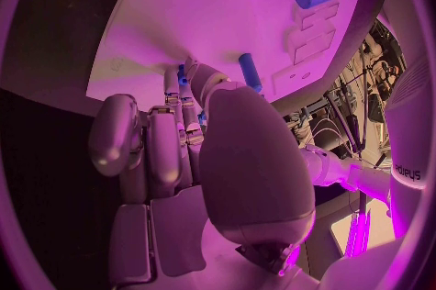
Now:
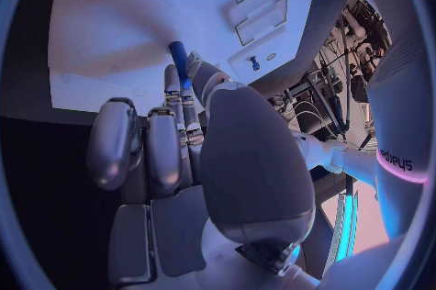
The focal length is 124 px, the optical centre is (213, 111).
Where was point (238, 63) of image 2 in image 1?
[279, 80]
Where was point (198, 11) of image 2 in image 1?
[269, 30]
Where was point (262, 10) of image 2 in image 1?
[315, 38]
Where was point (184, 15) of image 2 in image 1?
[257, 31]
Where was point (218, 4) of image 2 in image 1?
[284, 27]
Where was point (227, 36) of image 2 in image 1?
[280, 55]
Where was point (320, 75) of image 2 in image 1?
[339, 93]
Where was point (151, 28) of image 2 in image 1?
[227, 36]
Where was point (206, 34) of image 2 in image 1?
[266, 51]
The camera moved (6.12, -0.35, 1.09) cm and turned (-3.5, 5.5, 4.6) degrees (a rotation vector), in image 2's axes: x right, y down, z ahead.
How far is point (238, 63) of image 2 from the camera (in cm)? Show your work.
Same point in image 1: (279, 80)
Lens distortion: too large to triangulate
Depth by eye ≈ 21.9 cm
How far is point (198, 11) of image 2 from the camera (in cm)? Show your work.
Same point in image 1: (269, 30)
Lens distortion: too large to triangulate
Depth by eye ≈ 11.2 cm
